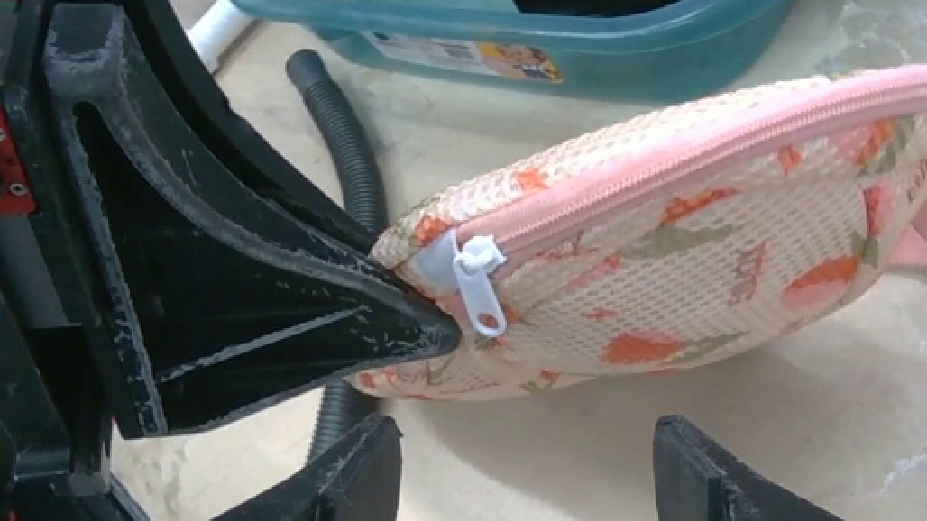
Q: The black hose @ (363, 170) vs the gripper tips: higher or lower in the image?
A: higher
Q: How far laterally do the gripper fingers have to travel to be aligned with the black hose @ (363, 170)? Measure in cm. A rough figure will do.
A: 10 to the left
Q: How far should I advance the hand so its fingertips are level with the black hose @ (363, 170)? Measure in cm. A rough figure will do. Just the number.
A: 28
